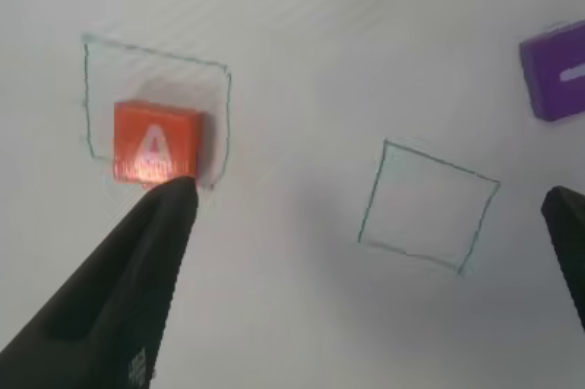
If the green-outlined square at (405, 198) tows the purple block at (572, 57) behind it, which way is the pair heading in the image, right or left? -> Left.
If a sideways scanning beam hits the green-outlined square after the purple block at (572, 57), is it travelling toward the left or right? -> Left.
